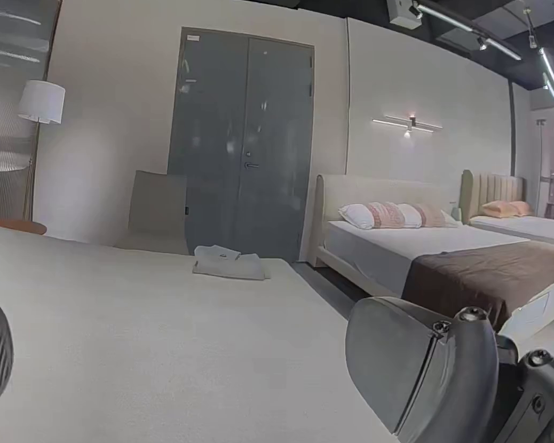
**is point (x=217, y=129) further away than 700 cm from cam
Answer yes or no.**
no

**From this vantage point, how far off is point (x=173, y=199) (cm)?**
197.1 cm

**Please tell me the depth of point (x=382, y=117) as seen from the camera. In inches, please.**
132.6 in

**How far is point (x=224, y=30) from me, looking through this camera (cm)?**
265.3 cm

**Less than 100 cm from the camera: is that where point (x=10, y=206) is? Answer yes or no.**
no

